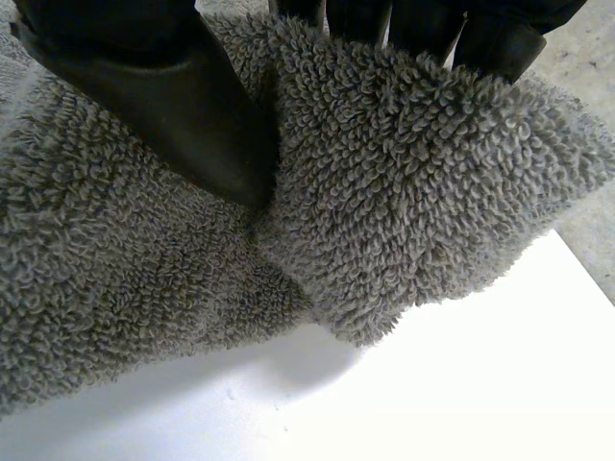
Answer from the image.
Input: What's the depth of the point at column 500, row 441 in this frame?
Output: Approximately 271 millimetres.
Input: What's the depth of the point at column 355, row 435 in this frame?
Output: Approximately 236 millimetres.
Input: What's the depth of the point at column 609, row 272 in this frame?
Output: Approximately 548 millimetres.
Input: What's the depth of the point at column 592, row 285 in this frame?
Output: Approximately 520 millimetres.
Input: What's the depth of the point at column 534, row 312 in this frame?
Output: Approximately 371 millimetres.
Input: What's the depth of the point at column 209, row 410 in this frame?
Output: Approximately 214 millimetres.
